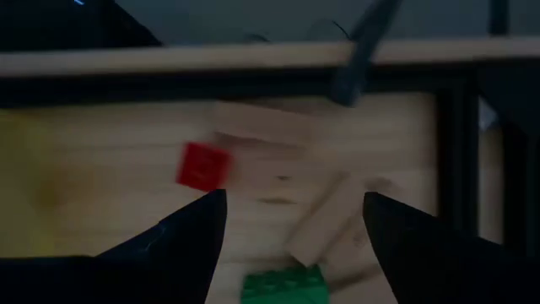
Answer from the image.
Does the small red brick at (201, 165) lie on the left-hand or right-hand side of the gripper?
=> left
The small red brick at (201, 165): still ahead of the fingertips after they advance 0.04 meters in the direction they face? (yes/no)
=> yes
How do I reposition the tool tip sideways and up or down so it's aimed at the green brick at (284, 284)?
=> left 0.002 meters / down 0.104 meters
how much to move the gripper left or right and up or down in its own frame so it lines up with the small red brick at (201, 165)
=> left 0.062 meters / down 0.022 meters
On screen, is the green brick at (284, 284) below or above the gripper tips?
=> below
